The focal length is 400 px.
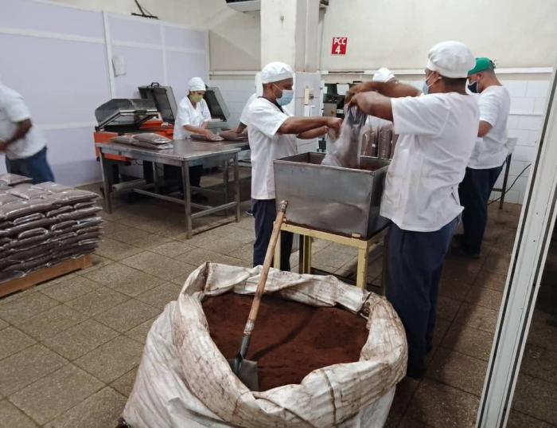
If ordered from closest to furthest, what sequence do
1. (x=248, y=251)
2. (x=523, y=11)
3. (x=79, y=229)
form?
(x=79, y=229)
(x=248, y=251)
(x=523, y=11)

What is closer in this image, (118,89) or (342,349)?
(342,349)

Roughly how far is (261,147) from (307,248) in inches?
26.9

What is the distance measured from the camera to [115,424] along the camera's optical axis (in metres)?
1.65

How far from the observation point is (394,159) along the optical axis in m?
1.76

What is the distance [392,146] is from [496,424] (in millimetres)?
2035

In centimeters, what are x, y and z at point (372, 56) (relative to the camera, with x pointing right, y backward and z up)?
(126, -538, 210)

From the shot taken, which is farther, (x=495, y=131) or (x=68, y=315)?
(x=495, y=131)

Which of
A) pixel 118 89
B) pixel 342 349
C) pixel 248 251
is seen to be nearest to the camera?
pixel 342 349

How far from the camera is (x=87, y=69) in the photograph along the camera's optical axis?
5.24 metres

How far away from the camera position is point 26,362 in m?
2.02

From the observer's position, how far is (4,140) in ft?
10.3

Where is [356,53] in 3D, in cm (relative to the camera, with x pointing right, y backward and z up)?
(106, -550, 219)

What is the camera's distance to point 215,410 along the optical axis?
3.96 feet

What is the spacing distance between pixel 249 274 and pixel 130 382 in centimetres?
78

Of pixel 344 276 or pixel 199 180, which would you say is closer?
pixel 344 276

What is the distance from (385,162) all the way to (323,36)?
4.12m

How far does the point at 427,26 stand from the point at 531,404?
4515 millimetres

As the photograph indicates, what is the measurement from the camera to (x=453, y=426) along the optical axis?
1688 millimetres

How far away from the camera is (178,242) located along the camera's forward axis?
144 inches

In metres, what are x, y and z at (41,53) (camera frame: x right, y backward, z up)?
(-2.80, -4.76, 1.90)

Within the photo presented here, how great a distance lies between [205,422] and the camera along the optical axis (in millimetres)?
1229

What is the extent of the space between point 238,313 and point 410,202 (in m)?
0.85
